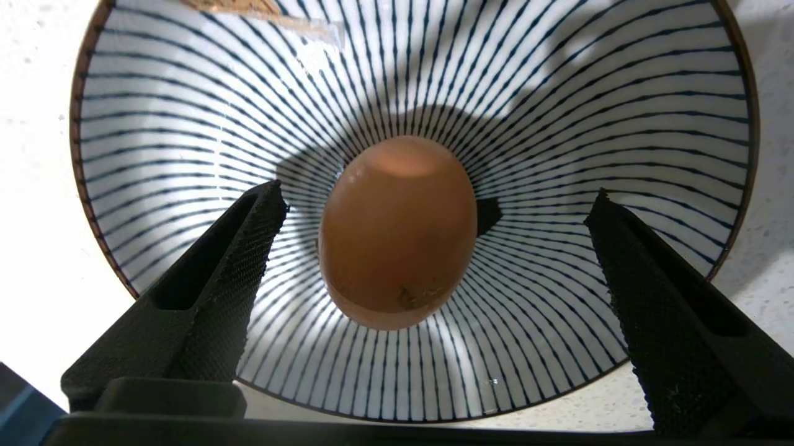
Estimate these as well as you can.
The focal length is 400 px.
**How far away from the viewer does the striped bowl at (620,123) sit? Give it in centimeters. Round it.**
11 cm, roughly.

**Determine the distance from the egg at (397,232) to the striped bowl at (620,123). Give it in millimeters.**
Straight line: 71 mm.

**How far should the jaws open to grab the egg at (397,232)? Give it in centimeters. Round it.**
The egg at (397,232): about 4 cm.

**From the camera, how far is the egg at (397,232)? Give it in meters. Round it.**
That's 0.10 m.

